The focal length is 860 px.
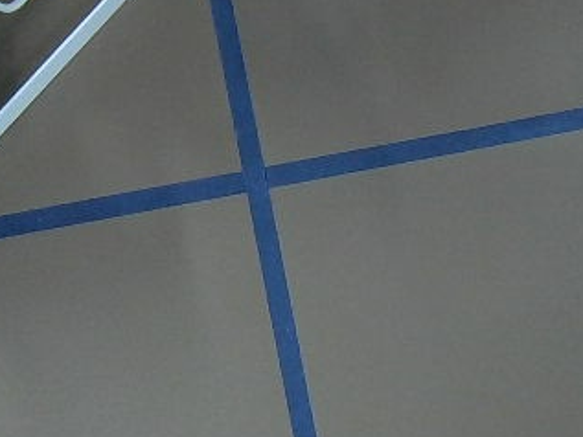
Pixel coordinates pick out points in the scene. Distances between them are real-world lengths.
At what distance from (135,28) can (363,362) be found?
179 mm

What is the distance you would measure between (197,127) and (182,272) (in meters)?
0.065

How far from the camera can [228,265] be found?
1.251 ft

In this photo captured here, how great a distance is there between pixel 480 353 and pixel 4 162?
22.5 centimetres

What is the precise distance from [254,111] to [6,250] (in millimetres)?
123

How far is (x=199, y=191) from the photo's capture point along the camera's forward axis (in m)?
0.386

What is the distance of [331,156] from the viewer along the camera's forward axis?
38.4 centimetres

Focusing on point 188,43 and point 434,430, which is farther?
point 188,43

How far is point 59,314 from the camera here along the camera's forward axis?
1.256 ft

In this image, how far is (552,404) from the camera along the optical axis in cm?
36.6

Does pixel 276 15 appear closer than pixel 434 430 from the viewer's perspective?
No

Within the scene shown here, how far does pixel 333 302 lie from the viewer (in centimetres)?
37.7

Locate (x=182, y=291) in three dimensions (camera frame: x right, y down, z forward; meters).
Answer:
(-0.047, 0.032, 0.381)

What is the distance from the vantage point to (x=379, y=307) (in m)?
0.375

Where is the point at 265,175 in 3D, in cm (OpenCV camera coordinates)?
(-1.1, -1.9, 38.5)

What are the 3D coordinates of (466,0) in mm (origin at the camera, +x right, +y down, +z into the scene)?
(79, -99, 389)

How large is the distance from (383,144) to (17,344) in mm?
181

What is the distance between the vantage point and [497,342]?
0.371 m

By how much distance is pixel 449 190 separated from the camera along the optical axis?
1.246ft

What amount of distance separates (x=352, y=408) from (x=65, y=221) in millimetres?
150
